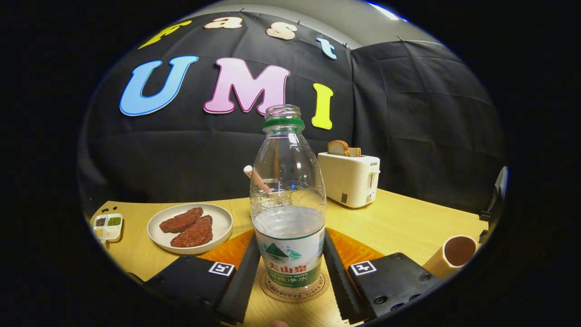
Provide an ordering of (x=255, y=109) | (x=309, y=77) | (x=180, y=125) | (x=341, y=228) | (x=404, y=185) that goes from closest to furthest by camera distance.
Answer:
(x=341, y=228) → (x=180, y=125) → (x=255, y=109) → (x=309, y=77) → (x=404, y=185)

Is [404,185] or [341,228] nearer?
[341,228]

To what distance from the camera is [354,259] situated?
8.0cm

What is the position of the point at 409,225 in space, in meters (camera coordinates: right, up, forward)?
(0.306, -0.170, 0.281)

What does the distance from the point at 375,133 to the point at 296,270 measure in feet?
3.46

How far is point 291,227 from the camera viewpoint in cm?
9.6

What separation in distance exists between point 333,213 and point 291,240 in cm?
32.7

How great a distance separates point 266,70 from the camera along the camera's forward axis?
0.50 meters

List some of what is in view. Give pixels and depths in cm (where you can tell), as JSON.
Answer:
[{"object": "cream toaster", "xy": [349, 179], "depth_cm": 39.9}, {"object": "tan cup", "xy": [458, 252]}, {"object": "orange mat", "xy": [229, 250], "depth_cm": 9.3}, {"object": "round coaster", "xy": [272, 290]}, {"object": "plate", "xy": [223, 222], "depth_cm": 29.8}, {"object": "clear plastic bottle", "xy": [289, 205]}]

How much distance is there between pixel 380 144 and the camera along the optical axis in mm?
889

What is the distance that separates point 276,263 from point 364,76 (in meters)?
1.35

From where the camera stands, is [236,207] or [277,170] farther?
[236,207]

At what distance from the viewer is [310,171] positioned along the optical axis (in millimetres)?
105

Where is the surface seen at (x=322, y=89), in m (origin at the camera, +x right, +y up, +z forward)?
(0.159, 0.527, 0.727)

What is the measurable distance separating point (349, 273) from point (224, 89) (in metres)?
0.61

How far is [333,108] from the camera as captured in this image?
800 mm

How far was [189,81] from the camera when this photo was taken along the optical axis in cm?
33.3

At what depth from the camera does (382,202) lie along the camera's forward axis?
0.44 meters
